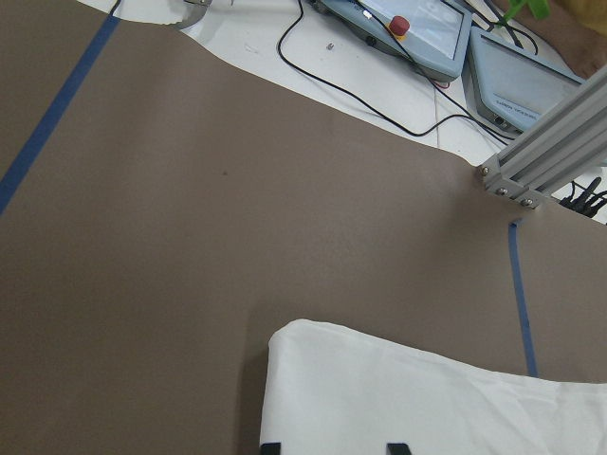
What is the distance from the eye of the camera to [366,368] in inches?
11.52

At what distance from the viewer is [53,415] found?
8.53 inches

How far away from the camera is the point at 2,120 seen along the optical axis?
0.917 feet

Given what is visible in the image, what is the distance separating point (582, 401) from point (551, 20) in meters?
0.866

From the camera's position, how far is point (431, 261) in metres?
0.368

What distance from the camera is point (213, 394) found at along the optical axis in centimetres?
25.1

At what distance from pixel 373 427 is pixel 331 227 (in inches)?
5.69

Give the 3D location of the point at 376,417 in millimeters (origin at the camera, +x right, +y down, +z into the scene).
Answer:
(46, 121, 284)

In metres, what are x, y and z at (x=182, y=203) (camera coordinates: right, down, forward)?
(-0.083, -0.018, 0.302)

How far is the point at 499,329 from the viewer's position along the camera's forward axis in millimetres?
362

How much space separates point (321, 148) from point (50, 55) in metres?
0.216

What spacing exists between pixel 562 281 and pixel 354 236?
0.749ft

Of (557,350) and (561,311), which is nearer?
(557,350)

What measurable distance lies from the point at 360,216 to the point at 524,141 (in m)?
0.176

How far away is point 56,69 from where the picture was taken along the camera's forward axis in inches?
12.35

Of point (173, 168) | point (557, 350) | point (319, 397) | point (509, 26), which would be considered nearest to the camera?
point (319, 397)

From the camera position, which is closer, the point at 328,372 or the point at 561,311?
the point at 328,372

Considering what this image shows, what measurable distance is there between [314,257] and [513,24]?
0.868m

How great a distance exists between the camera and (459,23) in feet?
2.543

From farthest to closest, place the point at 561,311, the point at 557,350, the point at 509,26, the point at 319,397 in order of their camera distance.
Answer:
the point at 509,26
the point at 561,311
the point at 557,350
the point at 319,397

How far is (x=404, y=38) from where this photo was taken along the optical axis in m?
0.672

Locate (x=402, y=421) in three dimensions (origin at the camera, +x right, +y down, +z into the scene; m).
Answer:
(0.065, 0.126, 0.290)

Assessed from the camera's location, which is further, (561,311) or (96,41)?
(561,311)
